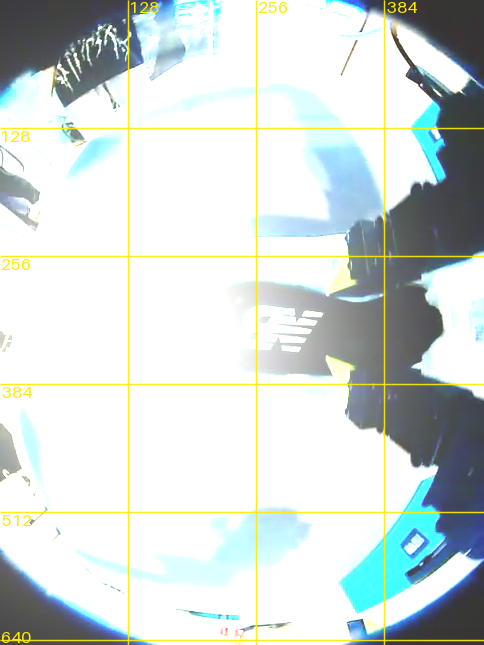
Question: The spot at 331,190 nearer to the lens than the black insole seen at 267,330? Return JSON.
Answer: {"estimate": false}

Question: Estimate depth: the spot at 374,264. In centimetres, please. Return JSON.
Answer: {"estimate_cm": 7.0}

